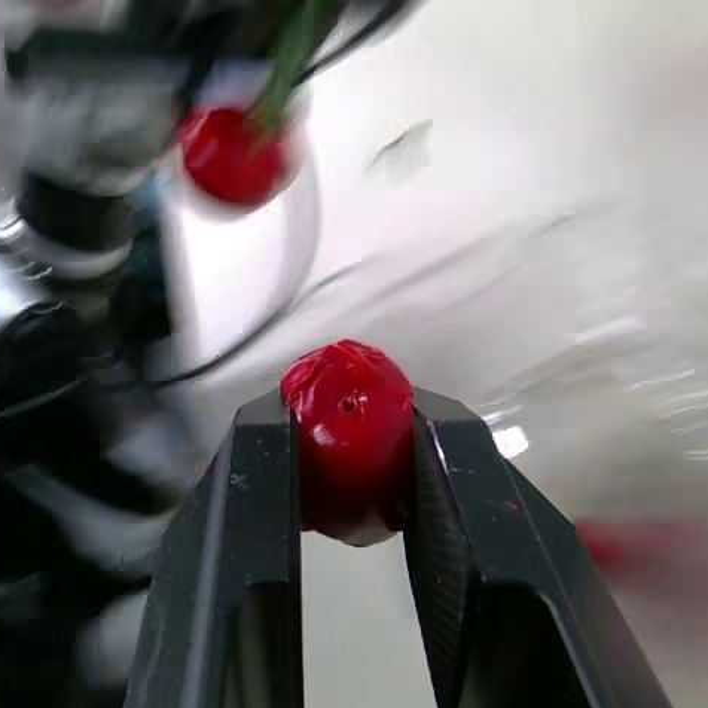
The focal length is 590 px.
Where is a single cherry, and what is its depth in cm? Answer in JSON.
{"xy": [347, 441], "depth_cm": 7.7}
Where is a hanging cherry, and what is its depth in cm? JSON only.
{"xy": [235, 153], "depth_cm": 16.3}
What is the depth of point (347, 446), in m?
0.08
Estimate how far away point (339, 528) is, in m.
0.08
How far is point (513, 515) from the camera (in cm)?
6.3
